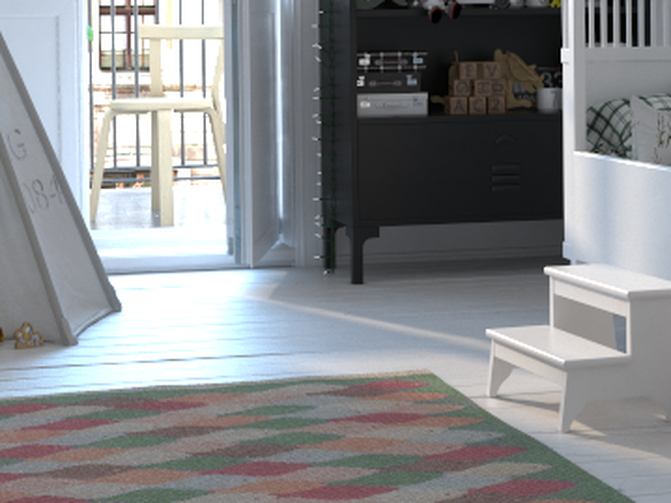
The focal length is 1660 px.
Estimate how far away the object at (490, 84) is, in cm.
496.5
